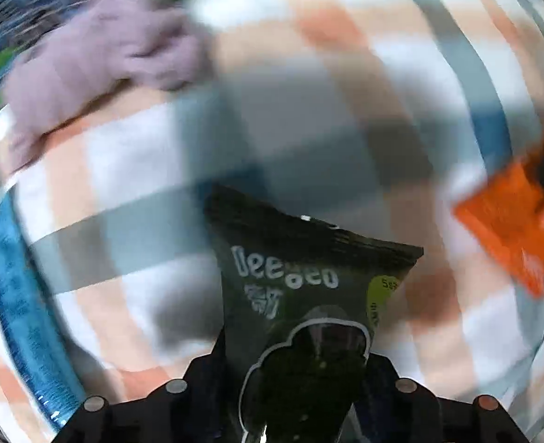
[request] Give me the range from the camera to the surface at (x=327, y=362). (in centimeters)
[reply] About 7.2 cm.
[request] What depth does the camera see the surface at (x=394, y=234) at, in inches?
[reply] 3.9 in or so.
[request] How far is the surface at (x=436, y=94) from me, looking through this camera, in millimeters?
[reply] Maybe 100 mm.
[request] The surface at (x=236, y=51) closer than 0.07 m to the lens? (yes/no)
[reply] no
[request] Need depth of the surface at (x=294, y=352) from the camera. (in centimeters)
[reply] 7.2 cm, roughly.
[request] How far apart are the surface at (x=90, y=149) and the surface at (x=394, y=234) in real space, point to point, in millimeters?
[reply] roughly 124 mm
